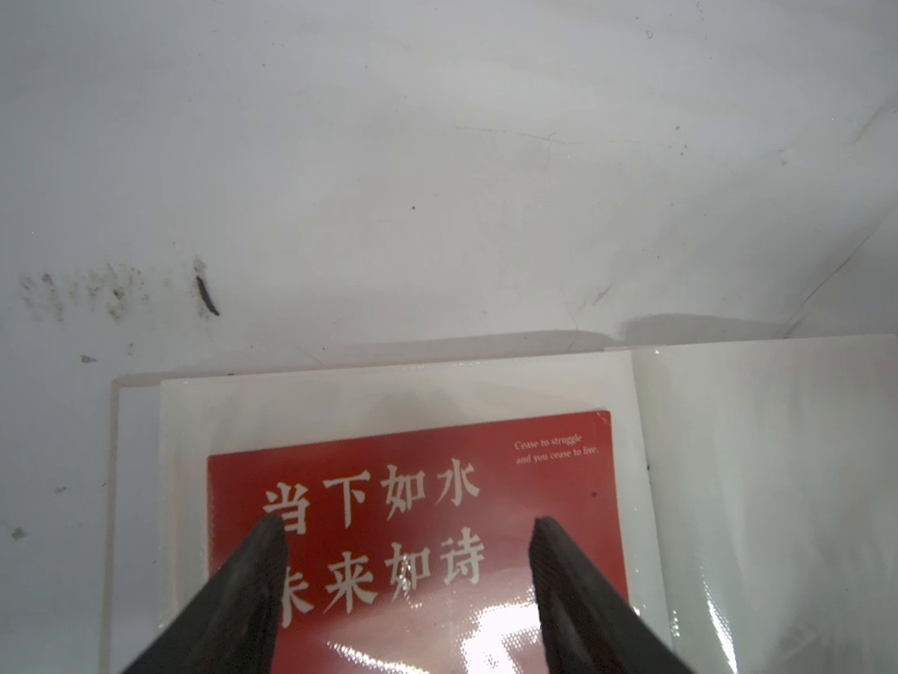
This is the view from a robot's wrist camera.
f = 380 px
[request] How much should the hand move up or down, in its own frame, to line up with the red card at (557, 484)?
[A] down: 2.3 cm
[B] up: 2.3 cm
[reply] A
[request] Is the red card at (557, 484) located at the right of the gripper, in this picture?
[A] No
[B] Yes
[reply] B
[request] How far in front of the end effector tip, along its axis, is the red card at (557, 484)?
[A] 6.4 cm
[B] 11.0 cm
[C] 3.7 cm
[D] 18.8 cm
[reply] C
